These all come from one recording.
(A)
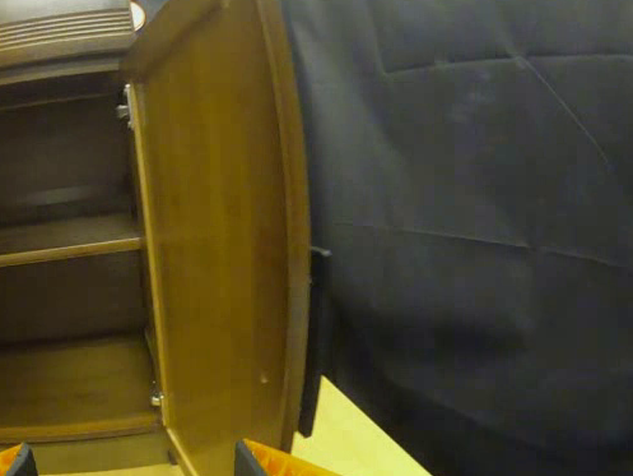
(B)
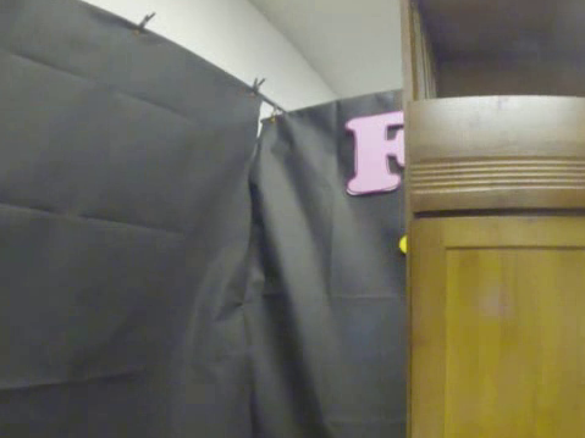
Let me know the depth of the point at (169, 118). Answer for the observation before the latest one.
About 28.6cm.
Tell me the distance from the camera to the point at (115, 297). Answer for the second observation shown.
Around 98.6cm.
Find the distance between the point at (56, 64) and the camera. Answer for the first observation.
That's 31.2cm.
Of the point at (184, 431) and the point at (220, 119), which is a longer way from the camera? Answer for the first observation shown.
That would be the point at (184, 431).
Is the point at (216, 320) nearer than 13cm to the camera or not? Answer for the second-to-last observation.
no
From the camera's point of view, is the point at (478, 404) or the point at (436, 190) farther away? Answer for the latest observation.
the point at (436, 190)
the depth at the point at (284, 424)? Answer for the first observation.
19.6cm, roughly.
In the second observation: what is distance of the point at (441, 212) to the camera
I'd say 42.0cm.
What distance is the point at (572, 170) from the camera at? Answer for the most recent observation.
About 36.4cm.
